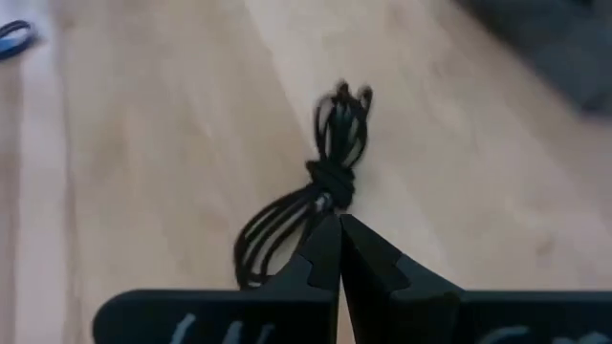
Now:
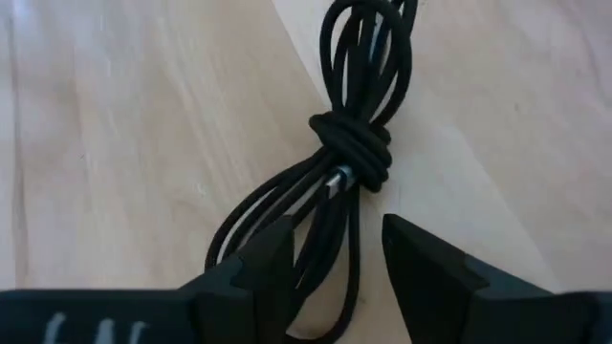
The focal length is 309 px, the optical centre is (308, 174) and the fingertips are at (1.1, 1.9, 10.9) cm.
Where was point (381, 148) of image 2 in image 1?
[348, 183]
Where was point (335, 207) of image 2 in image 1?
[318, 218]
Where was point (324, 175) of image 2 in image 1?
[312, 199]
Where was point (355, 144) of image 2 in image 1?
[333, 180]
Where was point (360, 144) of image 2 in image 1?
[337, 181]
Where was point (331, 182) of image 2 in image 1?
[318, 201]
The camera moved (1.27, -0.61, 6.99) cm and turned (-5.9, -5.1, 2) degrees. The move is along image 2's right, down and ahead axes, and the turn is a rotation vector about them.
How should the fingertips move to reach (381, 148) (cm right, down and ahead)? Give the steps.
Match in image 1: (348, 183)
Lens distortion: small
Without the rotation = (348, 183) rotated by (5.9, 5.1, -2) degrees = (376, 149)
Disparity in x = 376 - 381 = -5 px, too small to triangulate
Depth by eye ≈ 11.3 cm
Right of the camera = (x - centre x) × depth / focal length = (381 - 308) × 11.3 / 309 = 2.7 cm
Down from the camera = (y - centre y) × depth / focal length = (148 - 174) × 11.3 / 309 = -1.0 cm
Offset = (right, down, depth) - fingertips = (2.7, -1.0, 11.3) - (1.1, 1.9, 10.9) = (1.6, -2.9, 0.4) cm
If I closed now, would that point be between the fingertips? no
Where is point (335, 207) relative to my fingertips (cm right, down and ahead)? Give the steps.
Match in image 1: (318, 218)
Lens distortion: small
Without the rotation = (318, 218) rotated by (5.9, 5.1, -2) degrees = (346, 185)
Disparity in y = 185 - 207 = -22 px
Pixels from centre = 185 - 174 = 11 px
Depth = (focal length × move down - pixels from centre × move ahead) / disparity = (309 × (-0.61) - 11 × 6.99) / (-22) = (-188.49 - 76.89) / (-22) = -265.38 / (-22) = 12.1 cm
Right of the camera = (x - centre x) × depth / focal length = (335 - 308) × 12.1 / 309 = 1.1 cm
Down from the camera = (y - centre y) × depth / focal length = (207 - 174) × 12.1 / 309 = 1.3 cm
Offset = (right, down, depth) - fingertips = (1.1, 1.3, 12.1) - (1.1, 1.9, 10.9) = (0.0, -0.6, 1.2) cm
If I closed now, would that point be between the fingertips? maybe
